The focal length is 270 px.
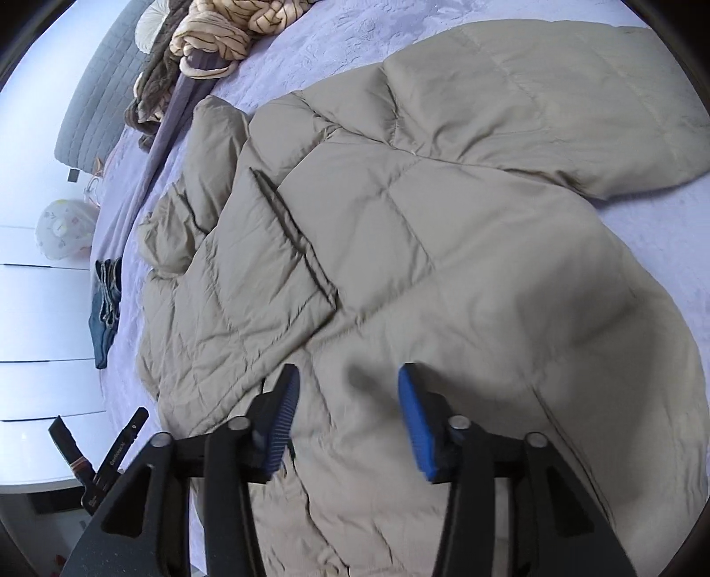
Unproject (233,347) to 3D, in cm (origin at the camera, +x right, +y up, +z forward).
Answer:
(-9.6, -3.9, 21.2)

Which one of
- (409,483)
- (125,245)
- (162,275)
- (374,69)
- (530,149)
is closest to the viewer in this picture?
(530,149)

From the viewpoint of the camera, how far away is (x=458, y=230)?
0.12m

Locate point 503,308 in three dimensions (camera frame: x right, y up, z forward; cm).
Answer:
(7.0, -0.3, 10.9)

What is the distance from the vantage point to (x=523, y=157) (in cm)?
10.1

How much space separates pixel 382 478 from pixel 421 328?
0.302ft

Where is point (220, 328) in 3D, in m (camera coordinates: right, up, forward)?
(-0.110, -0.023, 0.218)

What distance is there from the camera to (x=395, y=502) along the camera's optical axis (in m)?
0.13

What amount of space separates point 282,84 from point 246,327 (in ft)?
0.90

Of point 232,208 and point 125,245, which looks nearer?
point 232,208

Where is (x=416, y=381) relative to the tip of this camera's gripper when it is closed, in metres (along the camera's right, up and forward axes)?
(0.027, 0.005, -0.025)

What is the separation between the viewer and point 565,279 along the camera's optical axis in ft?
0.31

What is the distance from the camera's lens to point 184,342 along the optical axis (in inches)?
10.10

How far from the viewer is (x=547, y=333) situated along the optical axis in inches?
3.91

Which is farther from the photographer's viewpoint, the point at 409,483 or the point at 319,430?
the point at 319,430

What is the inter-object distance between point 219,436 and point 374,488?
0.373 feet

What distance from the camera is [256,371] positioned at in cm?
20.0

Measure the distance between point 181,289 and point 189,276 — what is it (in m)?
0.03

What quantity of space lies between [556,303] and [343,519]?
7.37 inches

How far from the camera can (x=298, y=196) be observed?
0.18 metres

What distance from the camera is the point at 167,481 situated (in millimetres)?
50

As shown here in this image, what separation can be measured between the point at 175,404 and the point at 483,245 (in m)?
0.36

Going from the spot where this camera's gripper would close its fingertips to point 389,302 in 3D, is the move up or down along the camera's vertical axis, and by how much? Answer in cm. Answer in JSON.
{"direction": "up", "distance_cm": 3.6}

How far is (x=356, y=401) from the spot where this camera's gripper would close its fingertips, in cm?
3.2

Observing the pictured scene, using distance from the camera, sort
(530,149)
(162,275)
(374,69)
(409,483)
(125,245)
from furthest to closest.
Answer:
(125,245)
(162,275)
(374,69)
(409,483)
(530,149)

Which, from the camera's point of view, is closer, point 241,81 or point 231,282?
point 231,282

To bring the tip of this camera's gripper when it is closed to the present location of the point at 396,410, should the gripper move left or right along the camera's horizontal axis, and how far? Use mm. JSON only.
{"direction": "right", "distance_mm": 25}
